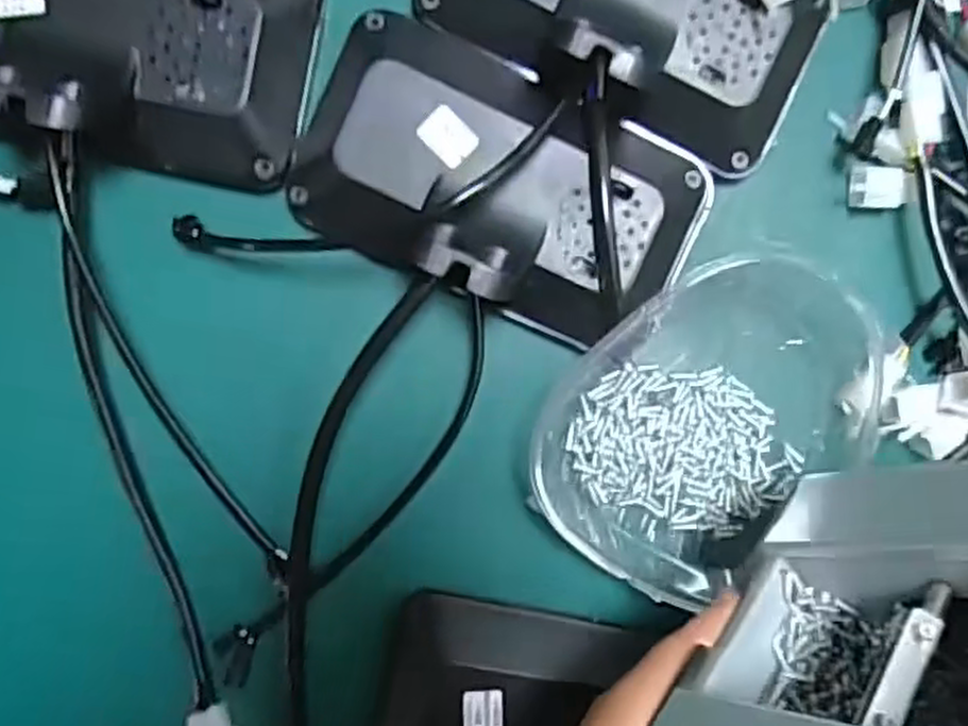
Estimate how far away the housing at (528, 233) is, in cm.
32.0
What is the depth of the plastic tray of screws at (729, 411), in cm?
35.0
